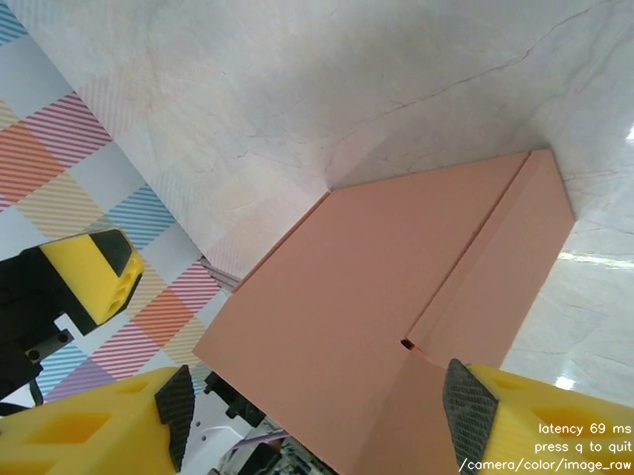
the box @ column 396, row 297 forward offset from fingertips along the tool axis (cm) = 5
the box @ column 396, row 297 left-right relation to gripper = right
